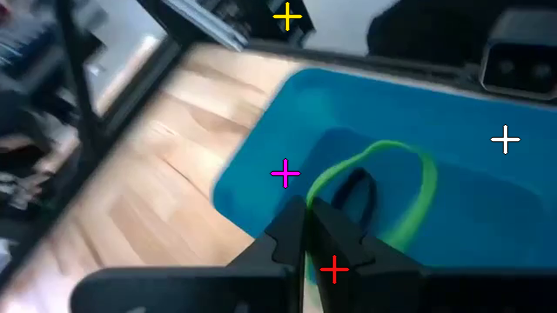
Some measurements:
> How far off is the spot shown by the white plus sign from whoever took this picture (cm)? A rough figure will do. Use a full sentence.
From where the picture was taken, the spot shown by the white plus sign is about 16 cm away.
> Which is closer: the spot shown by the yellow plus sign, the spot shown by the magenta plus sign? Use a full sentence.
When the spot shown by the yellow plus sign and the spot shown by the magenta plus sign are compared by distance to the camera, the closer is the spot shown by the magenta plus sign.
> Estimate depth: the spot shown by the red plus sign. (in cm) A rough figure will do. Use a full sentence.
From the lens, the spot shown by the red plus sign is about 7 cm away.
